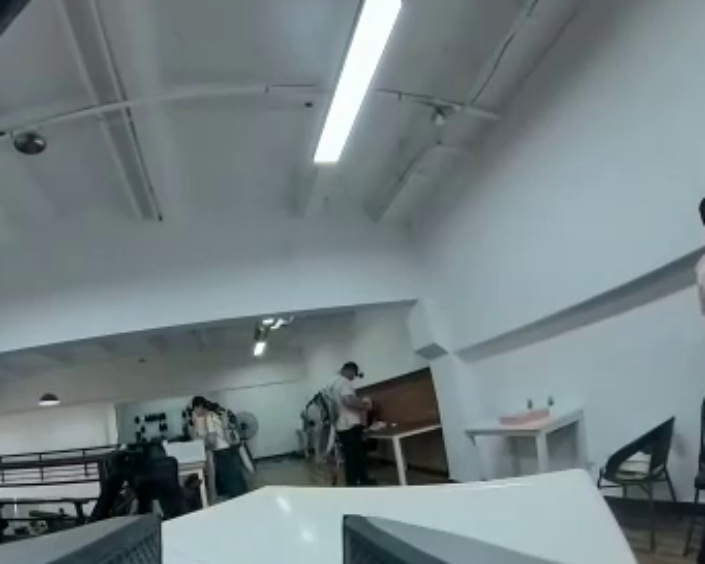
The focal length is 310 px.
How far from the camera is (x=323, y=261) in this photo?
11.057ft

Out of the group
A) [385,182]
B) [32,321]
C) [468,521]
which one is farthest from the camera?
[385,182]

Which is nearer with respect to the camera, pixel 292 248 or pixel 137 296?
pixel 137 296

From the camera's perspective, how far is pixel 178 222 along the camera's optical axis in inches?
117.06

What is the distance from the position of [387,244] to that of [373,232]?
0.707 feet

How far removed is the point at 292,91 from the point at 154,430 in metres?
4.317

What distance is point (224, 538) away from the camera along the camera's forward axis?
0.202 metres

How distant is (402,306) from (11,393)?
18.948ft

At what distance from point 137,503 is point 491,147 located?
4308 mm

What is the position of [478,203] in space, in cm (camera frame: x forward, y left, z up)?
(302.0, -116.2, 73.4)

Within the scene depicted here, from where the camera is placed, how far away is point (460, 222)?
325.4cm

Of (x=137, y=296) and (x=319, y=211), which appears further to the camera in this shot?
(x=319, y=211)

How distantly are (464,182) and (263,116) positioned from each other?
189.4cm

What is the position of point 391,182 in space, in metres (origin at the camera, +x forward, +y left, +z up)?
(3.445, -0.427, 1.034)

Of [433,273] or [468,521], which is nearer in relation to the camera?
[468,521]

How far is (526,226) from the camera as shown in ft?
8.546

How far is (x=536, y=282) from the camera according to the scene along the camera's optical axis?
8.359ft

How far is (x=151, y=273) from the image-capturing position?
263.0 centimetres

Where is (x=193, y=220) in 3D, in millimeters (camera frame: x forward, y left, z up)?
(3042, 1607, 721)

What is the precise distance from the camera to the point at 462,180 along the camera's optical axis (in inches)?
124.51

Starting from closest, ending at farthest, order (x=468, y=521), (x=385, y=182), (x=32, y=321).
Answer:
(x=468, y=521) < (x=32, y=321) < (x=385, y=182)

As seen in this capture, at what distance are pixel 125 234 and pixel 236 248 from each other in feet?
3.918

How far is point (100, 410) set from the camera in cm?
317.0
